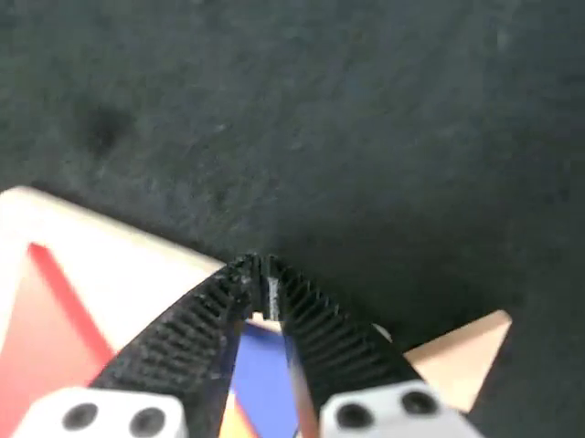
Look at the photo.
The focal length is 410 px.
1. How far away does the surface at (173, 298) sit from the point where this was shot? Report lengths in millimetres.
The camera is 125 millimetres from the surface at (173, 298).
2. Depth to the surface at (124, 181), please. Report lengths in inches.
Somewhere near 4.6 inches.
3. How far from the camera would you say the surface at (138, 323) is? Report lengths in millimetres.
That's 128 millimetres.
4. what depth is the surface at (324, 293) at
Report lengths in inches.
4.4 inches from the camera.
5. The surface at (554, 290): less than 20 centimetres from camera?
yes
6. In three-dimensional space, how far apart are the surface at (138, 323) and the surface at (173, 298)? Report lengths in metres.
About 0.015 metres apart.
